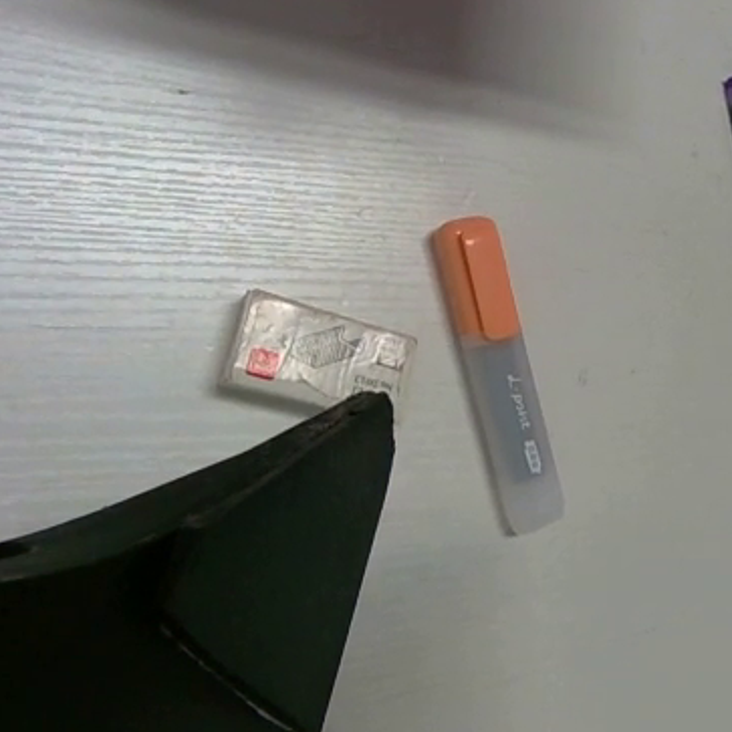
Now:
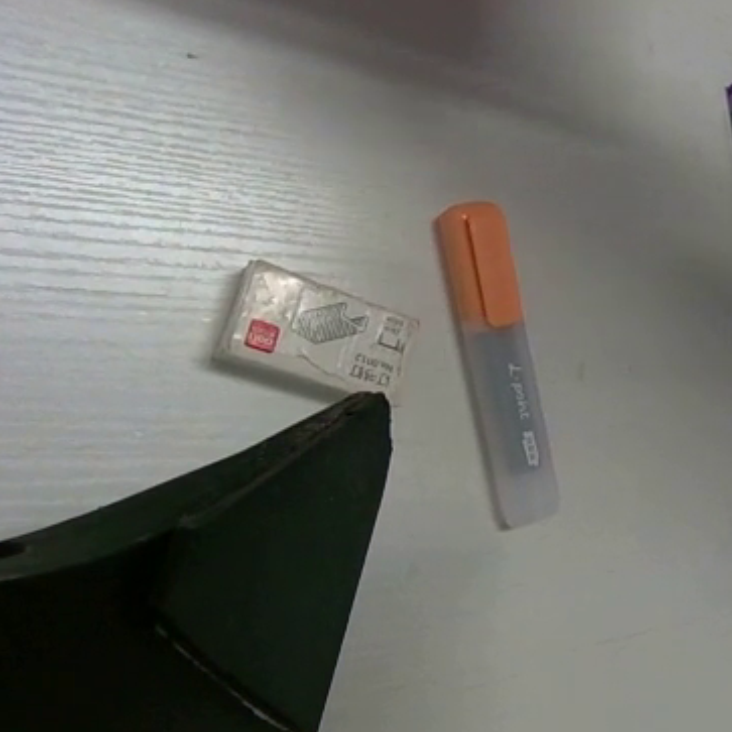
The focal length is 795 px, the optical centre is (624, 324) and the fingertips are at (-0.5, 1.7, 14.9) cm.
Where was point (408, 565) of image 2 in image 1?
[414, 572]
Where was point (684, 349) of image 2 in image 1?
[687, 349]
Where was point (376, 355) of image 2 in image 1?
[375, 376]
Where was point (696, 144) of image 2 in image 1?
[694, 142]
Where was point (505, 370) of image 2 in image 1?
[504, 382]
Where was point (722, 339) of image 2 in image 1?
[726, 337]
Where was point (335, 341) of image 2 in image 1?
[334, 364]
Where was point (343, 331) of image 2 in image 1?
[342, 354]
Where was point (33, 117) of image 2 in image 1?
[32, 164]
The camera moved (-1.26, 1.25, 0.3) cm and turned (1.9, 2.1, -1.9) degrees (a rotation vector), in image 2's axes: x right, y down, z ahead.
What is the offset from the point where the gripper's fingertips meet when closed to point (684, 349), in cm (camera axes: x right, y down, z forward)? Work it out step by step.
In image 1: (687, 349)
Lens distortion: small
With the camera's turn undone = (687, 349) rotated by (-1.9, -2.1, 1.9) degrees = (657, 377)
Shift in y = 377 - 349 = 28 px
Pixels from centre = 377 - 324 = 53 px
Depth = (focal length × move down - pixels from centre × move ahead) / shift = (795 × 1.25 - 53 × 0.3) / 28 = (993.75 - 15.9) / 28 = 977.85 / 28 = 34.9 cm
Right of the camera = (x - centre x) × depth / focal length = (684 - 624) × 34.9 / 795 = 2.6 cm
Down from the camera = (y - centre y) × depth / focal length = (349 - 324) × 34.9 / 795 = 1.1 cm
Offset = (right, down, depth) - fingertips = (2.6, 1.1, 34.9) - (-0.5, 1.7, 14.9) = (3.1, -0.6, 20.0) cm
Between the fingers? no
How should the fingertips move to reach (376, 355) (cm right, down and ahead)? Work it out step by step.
In image 1: (375, 376)
Lens distortion: small
With the camera's turn undone = (375, 376) rotated by (-1.9, -2.1, 1.9) degrees = (340, 394)
Shift in y = 394 - 355 = 39 px
Pixels from centre = 394 - 324 = 70 px
Depth = (focal length × move down - pixels from centre × move ahead) / shift = (795 × 1.25 - 70 × 0.3) / 39 = (993.75 - 21) / 39 = 972.75 / 39 = 24.9 cm
Right of the camera = (x - centre x) × depth / focal length = (376 - 624) × 24.9 / 795 = -7.8 cm
Down from the camera = (y - centre y) × depth / focal length = (355 - 324) × 24.9 / 795 = 1.0 cm
Offset = (right, down, depth) - fingertips = (-7.8, 1.0, 24.9) - (-0.5, 1.7, 14.9) = (-7.3, -0.7, 10.0) cm
Between the fingers? no
